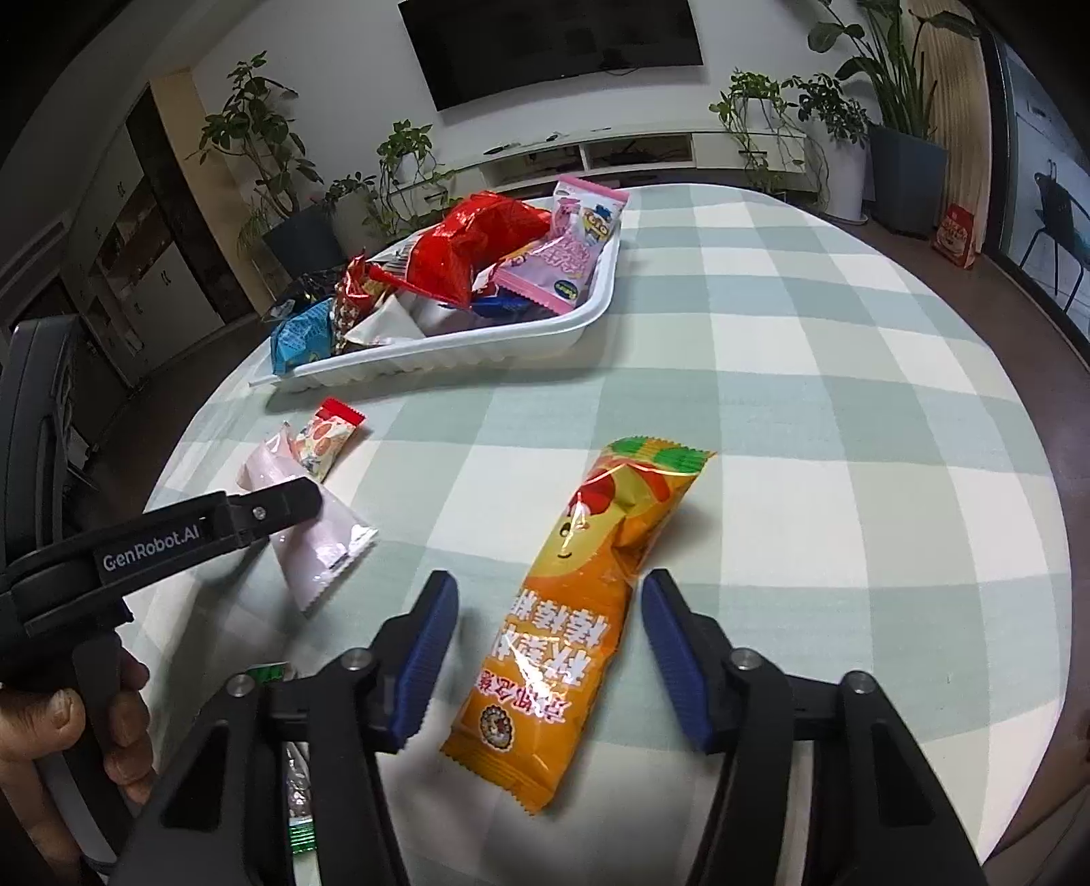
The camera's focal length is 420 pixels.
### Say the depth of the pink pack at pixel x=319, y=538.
The depth is 6.4 inches.

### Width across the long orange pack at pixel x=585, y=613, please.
1.2 inches

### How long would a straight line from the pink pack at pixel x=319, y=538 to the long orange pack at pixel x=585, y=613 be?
About 4.8 inches apart.

